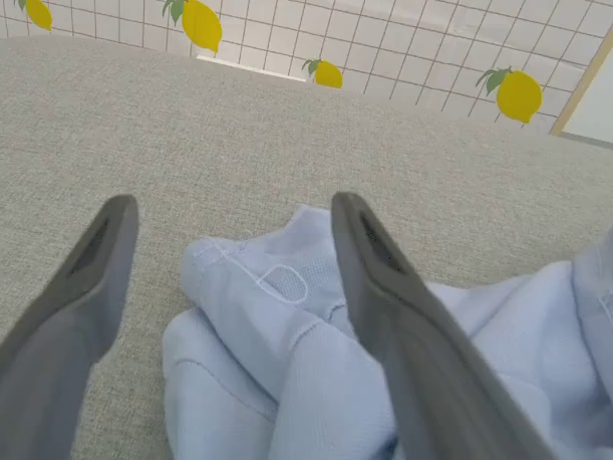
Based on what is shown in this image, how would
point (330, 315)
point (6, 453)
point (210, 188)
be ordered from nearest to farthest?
point (6, 453) < point (330, 315) < point (210, 188)

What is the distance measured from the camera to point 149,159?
0.914ft

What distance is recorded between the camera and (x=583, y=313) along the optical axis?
204mm

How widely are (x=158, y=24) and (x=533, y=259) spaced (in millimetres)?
802

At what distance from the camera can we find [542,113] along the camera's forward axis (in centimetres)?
94.0

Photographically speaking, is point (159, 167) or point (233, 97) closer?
point (159, 167)

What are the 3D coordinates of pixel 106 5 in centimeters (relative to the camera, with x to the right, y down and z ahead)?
(-37.2, -42.6, 83.4)

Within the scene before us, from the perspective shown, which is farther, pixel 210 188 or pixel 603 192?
pixel 603 192

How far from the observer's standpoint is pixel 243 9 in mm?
833

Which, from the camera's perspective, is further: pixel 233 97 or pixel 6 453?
pixel 233 97

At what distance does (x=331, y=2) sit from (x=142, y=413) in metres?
0.799

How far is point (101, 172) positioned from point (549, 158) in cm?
32.5

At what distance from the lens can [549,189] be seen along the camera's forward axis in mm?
355

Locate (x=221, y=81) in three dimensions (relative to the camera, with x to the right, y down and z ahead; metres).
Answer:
(-0.068, -0.121, 0.381)

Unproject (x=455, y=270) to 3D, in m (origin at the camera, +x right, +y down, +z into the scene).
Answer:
(0.074, 0.019, 0.268)

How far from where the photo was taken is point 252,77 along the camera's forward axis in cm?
40.5

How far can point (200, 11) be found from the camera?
83.7cm

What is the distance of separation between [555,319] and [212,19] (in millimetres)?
812

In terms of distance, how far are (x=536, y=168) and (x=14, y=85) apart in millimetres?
382

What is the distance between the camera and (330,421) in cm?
12.8

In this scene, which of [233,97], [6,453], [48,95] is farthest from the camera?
[233,97]

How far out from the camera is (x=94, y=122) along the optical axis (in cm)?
29.5

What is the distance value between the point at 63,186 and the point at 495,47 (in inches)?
32.13
